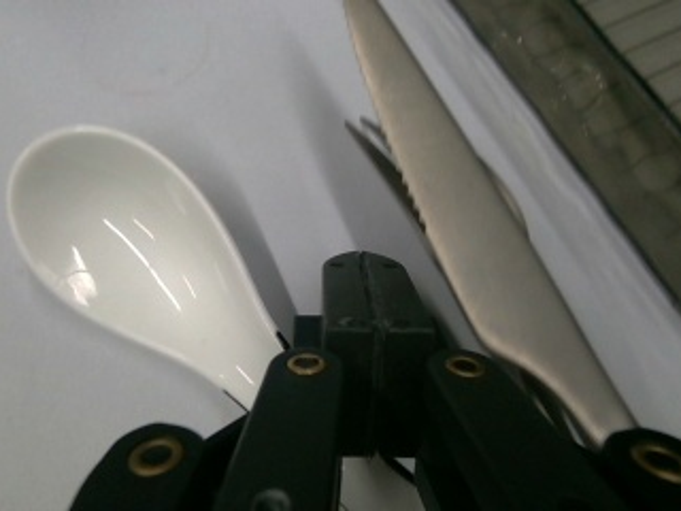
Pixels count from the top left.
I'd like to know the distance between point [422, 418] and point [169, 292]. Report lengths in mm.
69 mm
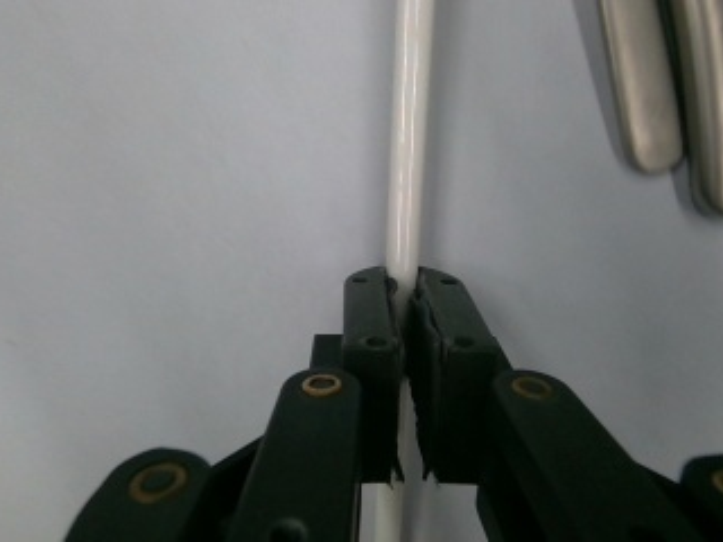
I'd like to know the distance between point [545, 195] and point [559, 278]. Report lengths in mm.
18 mm
